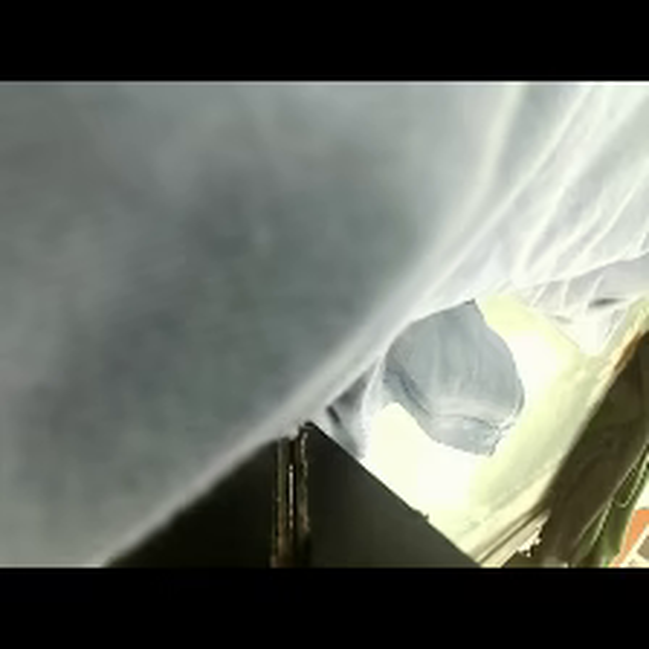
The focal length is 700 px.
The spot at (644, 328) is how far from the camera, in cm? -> 57.1 cm
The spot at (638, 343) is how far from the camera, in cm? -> 58.7 cm
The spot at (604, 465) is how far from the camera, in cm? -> 63.6 cm
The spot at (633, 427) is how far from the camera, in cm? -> 62.3 cm
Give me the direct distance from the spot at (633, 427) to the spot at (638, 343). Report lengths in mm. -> 85 mm
